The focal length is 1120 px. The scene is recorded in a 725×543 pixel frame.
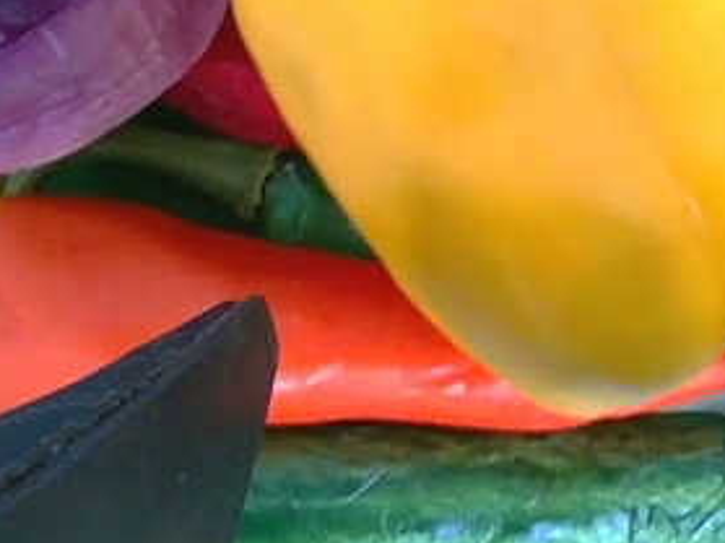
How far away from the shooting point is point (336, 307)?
19.6 cm

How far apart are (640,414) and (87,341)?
0.10 m

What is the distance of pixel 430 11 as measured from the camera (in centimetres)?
11.6

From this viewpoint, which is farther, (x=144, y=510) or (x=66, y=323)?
(x=66, y=323)

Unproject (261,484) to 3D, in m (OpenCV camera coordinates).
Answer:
(-0.016, 0.037, 0.205)

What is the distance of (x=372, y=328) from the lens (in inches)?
7.68

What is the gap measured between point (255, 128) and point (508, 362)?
0.305 feet

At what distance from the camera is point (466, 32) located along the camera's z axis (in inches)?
4.50

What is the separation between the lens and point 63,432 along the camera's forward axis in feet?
0.34

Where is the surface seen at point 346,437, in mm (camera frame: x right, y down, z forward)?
(-2, 29, 206)

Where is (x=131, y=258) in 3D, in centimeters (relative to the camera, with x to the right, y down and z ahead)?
(-3.7, -0.3, 19.6)

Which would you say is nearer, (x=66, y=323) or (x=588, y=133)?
(x=588, y=133)

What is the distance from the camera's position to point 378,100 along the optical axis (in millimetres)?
119

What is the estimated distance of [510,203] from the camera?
11.5 centimetres

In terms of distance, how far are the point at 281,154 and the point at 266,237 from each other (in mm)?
16

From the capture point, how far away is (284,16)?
12.5 cm

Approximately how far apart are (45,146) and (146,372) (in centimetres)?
6.8

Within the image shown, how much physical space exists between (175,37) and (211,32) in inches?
0.45

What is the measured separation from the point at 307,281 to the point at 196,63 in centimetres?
4.2

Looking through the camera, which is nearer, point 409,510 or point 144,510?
point 144,510

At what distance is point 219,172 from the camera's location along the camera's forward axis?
212mm
